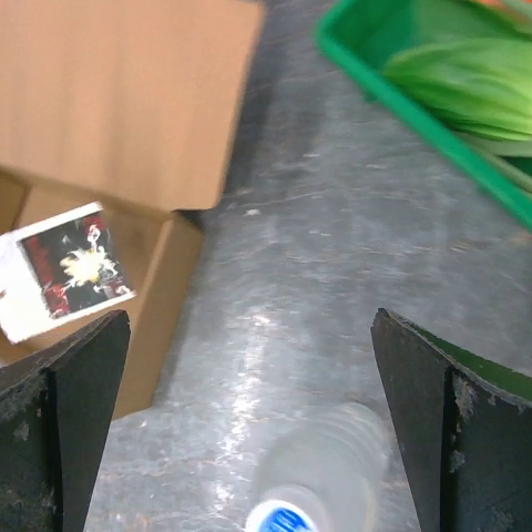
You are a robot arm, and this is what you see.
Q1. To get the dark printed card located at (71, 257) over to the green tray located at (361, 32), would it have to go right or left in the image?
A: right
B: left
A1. A

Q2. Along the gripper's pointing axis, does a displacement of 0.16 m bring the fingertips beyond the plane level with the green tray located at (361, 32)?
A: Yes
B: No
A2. B

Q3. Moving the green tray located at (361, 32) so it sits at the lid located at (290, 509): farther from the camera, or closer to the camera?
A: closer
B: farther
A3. A

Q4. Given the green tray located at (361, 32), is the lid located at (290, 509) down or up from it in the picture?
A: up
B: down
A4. B

